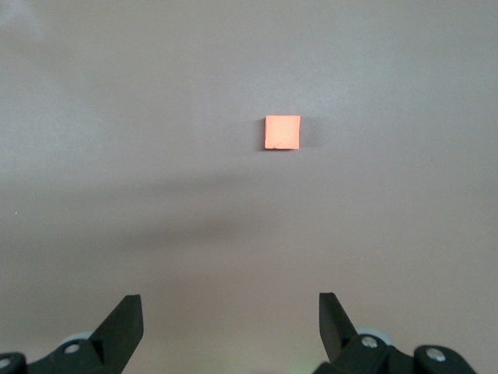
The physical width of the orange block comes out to 6.2 centimeters.
